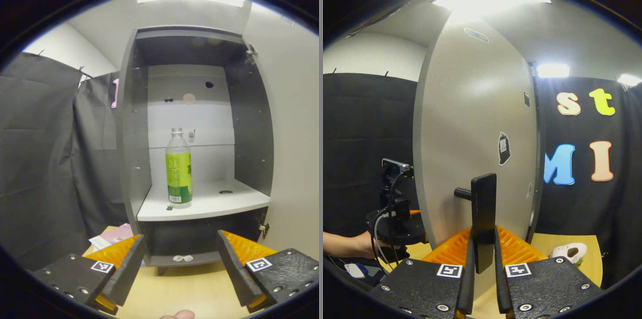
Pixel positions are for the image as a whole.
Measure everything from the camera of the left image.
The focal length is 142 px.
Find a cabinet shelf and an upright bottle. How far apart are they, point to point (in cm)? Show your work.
Cabinet shelf: pixel (212, 206), depth ~ 35.1 cm
Upright bottle: pixel (178, 170), depth ~ 32.9 cm
Difference in the image plane ~ 14.1 cm
Depth difference = 35.1 - 32.9 = 2.2 cm
Straight-line distance = sqrt(difference in the image plane**2 + depth difference**2) = sqrt(14.1**2 + 2.2**2) = 14.3 cm
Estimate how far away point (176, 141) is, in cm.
33.3
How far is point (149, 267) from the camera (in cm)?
43.6
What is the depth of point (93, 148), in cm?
89.7
